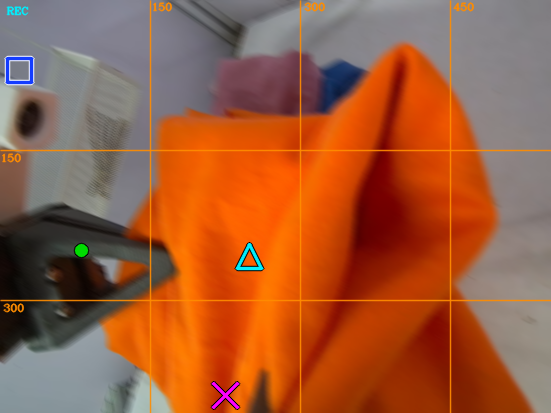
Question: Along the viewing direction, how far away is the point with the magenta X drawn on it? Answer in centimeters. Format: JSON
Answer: {"result_cm": 15}

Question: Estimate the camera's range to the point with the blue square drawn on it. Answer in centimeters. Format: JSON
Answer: {"result_cm": 43}

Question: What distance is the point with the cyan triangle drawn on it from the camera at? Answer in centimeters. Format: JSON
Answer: {"result_cm": 14}

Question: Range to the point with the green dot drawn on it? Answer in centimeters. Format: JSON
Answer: {"result_cm": 16}

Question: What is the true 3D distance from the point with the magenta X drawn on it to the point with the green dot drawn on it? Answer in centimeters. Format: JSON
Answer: {"result_cm": 10}

